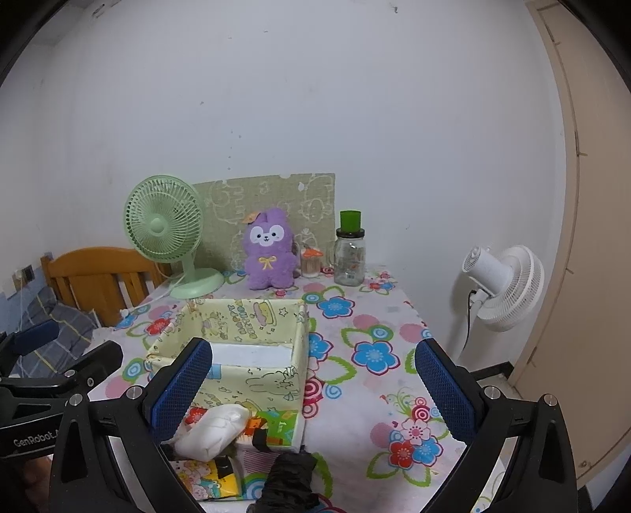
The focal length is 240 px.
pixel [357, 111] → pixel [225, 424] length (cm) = 74.3
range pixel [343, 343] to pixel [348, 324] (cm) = 5.7
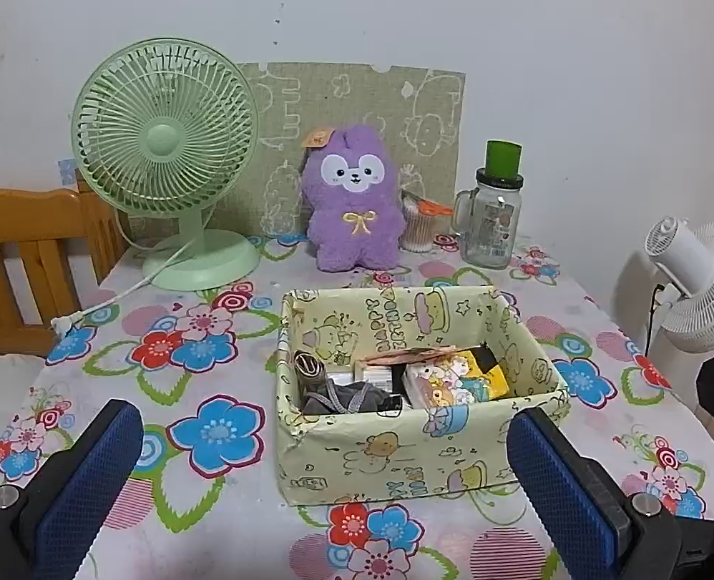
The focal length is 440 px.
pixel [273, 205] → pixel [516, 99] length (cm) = 45.0
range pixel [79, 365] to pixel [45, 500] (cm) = 41.6
